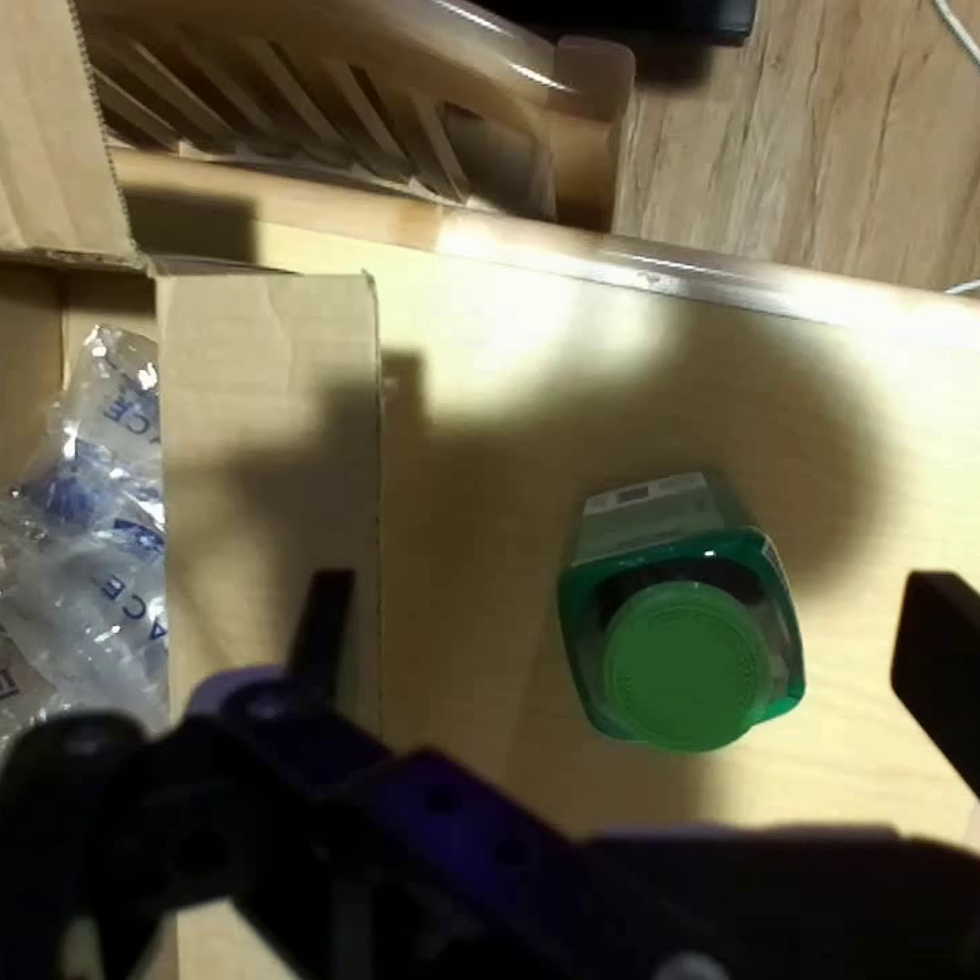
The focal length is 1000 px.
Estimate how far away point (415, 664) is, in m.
0.569
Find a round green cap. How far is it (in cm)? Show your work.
Position in the image: (686, 648)
Edges: (686, 581), (686, 752)
Span in the image = 752 - 581 = 171 px
True span ≈ 5.9 cm
Distance from the camera = focal length · true span / span in the image = 1000 · 5.9 / 171 = 34.5 cm
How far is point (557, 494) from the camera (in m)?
0.541
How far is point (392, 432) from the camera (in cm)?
54.7
